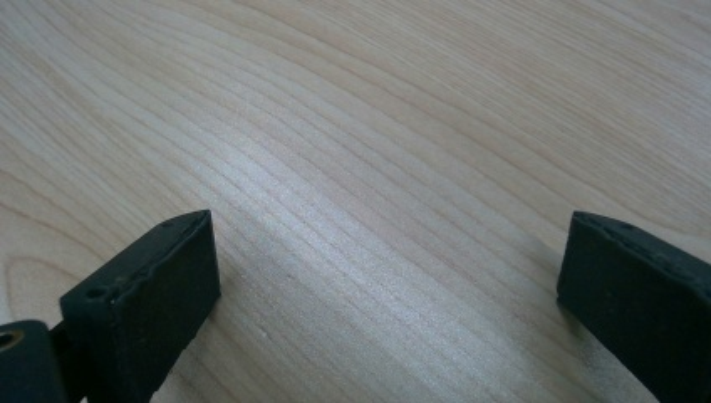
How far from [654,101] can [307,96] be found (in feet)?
0.397

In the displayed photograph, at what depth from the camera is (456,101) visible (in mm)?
127

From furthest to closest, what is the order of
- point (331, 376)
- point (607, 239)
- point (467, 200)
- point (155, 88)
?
1. point (155, 88)
2. point (467, 200)
3. point (331, 376)
4. point (607, 239)

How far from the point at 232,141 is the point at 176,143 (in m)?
0.018

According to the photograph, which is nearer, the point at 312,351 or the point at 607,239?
the point at 607,239

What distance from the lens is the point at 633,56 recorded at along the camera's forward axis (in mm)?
136

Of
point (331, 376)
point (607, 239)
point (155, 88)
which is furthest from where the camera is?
point (155, 88)

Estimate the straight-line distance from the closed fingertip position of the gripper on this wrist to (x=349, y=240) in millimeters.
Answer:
14

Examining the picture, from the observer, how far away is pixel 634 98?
12.7 cm

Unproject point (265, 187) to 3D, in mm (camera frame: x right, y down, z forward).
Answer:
(-27, -4, 112)

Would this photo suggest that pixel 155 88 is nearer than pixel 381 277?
No

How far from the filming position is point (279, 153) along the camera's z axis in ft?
0.387

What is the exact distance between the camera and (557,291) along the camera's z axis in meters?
0.097

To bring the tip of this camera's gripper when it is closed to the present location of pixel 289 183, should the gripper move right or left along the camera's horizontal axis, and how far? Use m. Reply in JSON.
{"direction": "left", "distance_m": 0.029}

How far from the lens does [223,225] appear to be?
107 millimetres

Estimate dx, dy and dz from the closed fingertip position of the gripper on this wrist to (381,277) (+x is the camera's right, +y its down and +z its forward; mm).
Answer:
(-2, 14, -12)

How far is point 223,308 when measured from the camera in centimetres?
9.7

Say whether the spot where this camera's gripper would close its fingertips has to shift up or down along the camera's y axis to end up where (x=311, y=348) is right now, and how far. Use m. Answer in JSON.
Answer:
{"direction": "down", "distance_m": 0.031}

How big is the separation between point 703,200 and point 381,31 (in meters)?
0.120

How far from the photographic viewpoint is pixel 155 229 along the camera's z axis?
0.075 metres

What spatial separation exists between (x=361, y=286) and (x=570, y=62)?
0.373 ft

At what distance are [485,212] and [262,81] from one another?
8.9cm

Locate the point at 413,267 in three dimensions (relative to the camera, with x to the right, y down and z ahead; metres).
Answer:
(0.016, 0.018, 0.101)

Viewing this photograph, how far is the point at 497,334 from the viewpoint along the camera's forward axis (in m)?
0.093

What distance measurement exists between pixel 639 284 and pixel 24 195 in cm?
15.8

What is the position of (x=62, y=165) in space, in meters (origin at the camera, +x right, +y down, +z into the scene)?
(-0.094, -0.011, 0.116)
